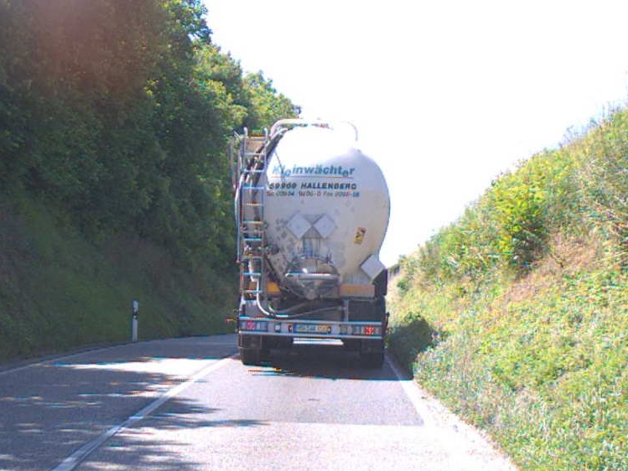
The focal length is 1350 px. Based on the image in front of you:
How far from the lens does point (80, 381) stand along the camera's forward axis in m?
18.5

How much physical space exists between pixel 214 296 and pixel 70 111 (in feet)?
96.5

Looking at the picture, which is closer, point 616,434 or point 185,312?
point 616,434

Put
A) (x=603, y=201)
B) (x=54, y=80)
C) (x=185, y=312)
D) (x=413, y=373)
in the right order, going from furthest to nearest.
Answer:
1. (x=185, y=312)
2. (x=54, y=80)
3. (x=413, y=373)
4. (x=603, y=201)

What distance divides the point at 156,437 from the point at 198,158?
40062mm

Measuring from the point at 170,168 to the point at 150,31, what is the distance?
23251 millimetres

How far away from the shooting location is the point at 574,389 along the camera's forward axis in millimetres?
11116

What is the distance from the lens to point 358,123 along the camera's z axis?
2170 cm

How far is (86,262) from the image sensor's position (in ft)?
130

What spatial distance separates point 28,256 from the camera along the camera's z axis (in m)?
32.8

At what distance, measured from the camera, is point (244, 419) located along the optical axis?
14.1 metres

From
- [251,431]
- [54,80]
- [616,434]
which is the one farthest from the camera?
[54,80]

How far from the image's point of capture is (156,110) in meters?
43.6

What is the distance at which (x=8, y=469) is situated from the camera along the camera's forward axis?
10.1m

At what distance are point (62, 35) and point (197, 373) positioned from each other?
58.0ft

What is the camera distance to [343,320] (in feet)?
68.7

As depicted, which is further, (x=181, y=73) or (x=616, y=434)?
(x=181, y=73)

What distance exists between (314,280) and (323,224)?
88 cm

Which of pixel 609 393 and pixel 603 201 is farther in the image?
pixel 603 201

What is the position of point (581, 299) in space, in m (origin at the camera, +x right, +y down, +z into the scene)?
(2.80, 0.64, 14.16)

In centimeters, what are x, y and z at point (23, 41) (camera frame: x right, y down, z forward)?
(-644, -408, 3005)

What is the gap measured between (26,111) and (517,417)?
22.5m

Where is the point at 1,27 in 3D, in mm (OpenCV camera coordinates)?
(-6285, -3986, 27316)
